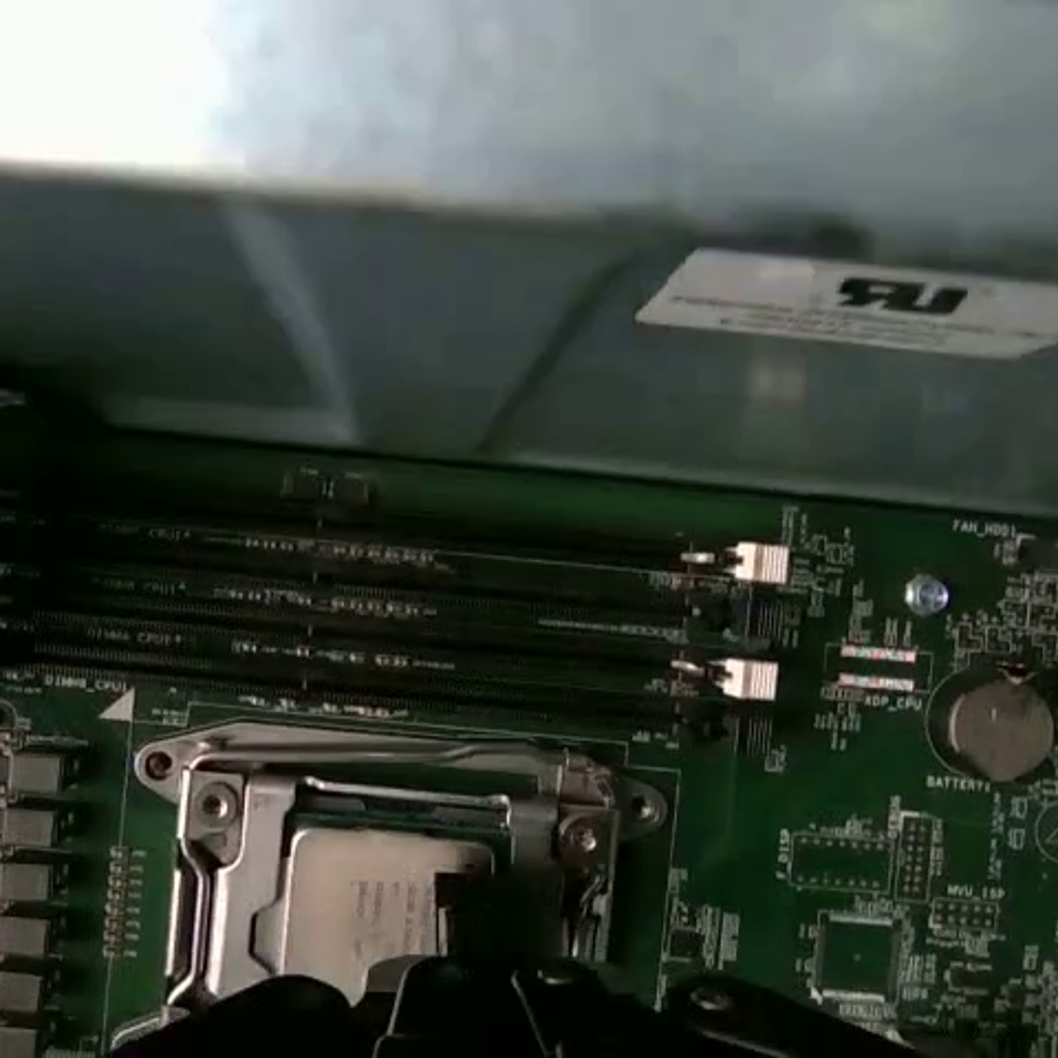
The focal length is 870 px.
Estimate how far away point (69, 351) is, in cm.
11.2
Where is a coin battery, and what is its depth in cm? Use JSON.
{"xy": [988, 724], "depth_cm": 16.4}
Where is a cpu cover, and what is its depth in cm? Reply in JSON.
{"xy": [234, 871], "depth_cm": 16.2}
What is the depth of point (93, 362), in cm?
11.7
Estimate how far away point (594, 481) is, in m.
0.17
